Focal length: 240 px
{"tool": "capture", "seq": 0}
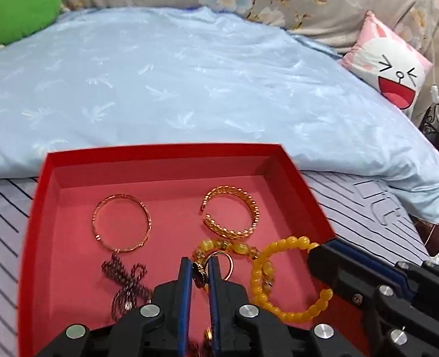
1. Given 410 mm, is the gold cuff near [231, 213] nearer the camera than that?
yes
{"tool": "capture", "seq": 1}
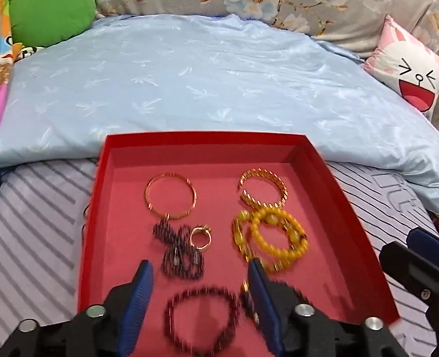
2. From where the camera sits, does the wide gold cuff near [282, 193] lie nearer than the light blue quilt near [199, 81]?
yes
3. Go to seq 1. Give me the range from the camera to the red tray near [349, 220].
213 mm
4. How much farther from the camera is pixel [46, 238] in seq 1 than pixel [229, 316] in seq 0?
116 mm
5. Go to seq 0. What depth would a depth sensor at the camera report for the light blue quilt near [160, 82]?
326 mm
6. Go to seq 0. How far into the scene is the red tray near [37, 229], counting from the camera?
143 mm
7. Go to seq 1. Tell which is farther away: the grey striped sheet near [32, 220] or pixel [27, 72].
pixel [27, 72]
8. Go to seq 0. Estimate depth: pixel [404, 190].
400 mm
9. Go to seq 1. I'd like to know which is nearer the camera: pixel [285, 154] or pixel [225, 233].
pixel [225, 233]
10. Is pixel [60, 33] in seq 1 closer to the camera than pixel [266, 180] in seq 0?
no
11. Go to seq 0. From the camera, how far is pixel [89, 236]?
183 mm
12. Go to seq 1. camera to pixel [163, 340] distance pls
150 mm
